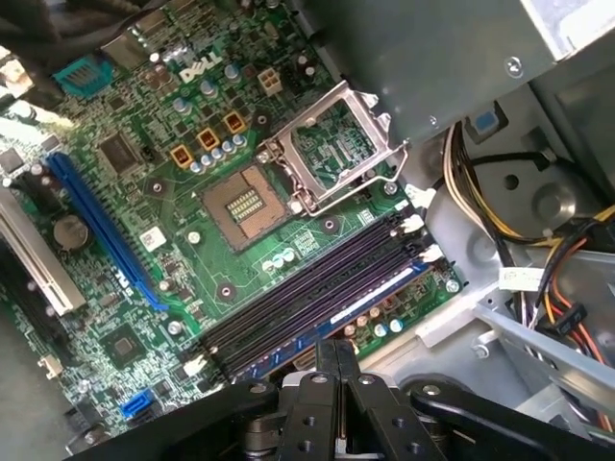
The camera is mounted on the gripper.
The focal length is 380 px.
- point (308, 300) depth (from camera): 9 inches
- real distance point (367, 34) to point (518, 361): 8 inches
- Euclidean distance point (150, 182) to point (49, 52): 3 inches
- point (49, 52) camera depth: 6 inches
